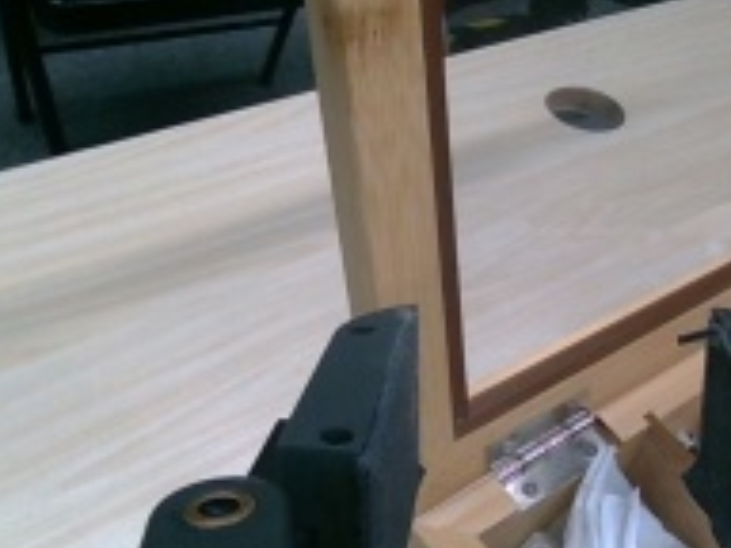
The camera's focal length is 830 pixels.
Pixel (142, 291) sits 36.4 centimetres from the camera.
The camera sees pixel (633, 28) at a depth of 19.9 centimetres.
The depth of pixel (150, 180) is 41.8 centimetres.
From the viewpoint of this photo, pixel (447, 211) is 17.7 centimetres away.
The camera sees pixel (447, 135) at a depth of 16.9 centimetres.
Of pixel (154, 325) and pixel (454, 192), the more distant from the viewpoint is pixel (154, 325).
